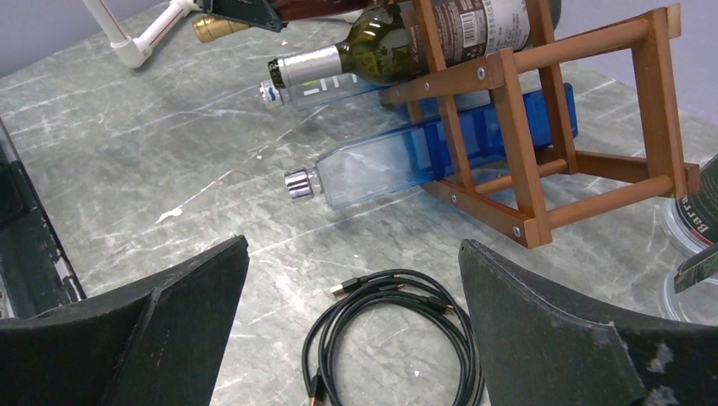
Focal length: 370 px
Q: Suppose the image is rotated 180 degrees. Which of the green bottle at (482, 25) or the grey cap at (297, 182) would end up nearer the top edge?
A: the grey cap
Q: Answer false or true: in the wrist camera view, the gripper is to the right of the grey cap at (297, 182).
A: true
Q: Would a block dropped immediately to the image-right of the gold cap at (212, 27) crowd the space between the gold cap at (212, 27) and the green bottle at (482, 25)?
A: yes
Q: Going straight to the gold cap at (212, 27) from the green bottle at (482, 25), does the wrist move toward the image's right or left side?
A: left
